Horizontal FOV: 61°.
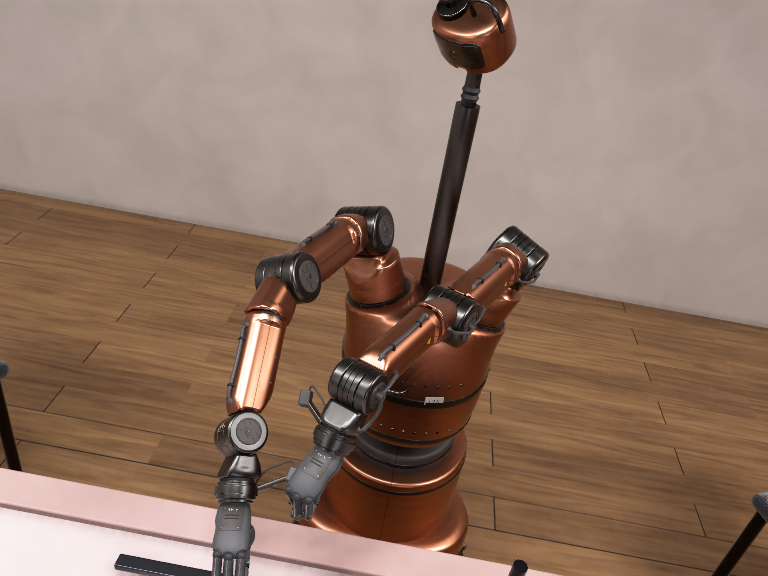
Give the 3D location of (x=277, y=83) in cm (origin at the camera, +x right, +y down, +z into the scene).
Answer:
(-51.5, -98.9, 312.2)

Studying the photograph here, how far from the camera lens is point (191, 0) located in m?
2.96

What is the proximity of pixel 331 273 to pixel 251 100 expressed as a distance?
2.19 metres

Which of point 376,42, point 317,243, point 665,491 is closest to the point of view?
point 317,243

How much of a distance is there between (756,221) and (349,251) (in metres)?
2.71

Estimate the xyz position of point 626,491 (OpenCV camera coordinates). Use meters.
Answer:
(0.901, 0.756, 2.399)

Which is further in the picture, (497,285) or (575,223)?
(575,223)

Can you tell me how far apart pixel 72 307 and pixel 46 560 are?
1991 mm

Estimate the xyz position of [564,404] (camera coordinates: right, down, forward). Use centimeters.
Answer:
(77.1, 49.8, 276.0)

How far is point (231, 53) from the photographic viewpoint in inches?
120.91

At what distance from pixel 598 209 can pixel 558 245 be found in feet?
0.90

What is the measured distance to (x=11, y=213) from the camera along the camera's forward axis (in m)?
3.42

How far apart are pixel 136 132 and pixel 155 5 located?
0.65 m

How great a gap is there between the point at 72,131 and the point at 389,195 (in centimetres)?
169.4

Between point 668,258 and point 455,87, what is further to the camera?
point 668,258

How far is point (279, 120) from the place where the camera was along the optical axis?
3.22 metres

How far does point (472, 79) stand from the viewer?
1.29m

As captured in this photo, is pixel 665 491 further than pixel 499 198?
No

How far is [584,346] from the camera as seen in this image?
123.56 inches

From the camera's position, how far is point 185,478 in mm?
2173

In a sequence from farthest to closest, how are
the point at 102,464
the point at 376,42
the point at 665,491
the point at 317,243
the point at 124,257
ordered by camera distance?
1. the point at 124,257
2. the point at 376,42
3. the point at 665,491
4. the point at 102,464
5. the point at 317,243

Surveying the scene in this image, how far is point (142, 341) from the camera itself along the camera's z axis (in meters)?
2.72

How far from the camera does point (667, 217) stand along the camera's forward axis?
3254 millimetres
